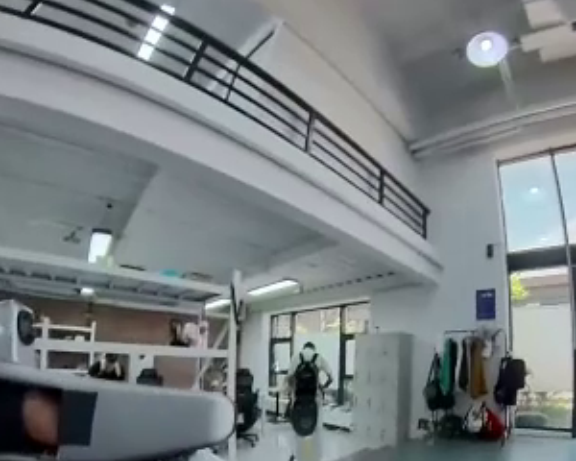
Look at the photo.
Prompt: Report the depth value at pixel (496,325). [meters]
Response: Close to 3.168 m.

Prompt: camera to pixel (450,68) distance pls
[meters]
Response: 4.468 m.

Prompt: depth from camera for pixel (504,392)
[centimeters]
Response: 248.6 cm.

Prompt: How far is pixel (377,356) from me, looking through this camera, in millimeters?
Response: Depth: 4108 mm.

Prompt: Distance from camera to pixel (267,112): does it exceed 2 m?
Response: yes

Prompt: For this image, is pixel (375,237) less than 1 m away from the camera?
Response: no

